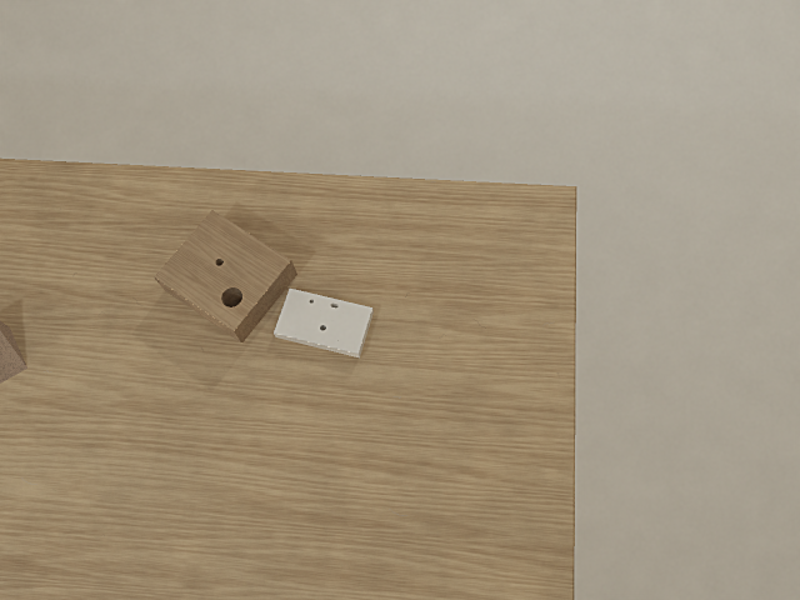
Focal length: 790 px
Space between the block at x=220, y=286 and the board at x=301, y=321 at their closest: 0.009 metres
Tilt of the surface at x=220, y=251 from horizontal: 1 deg
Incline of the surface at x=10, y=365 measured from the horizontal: 41 deg
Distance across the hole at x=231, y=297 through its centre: 0.024 metres
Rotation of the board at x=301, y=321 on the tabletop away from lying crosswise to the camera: 15 deg
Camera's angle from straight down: 23 deg
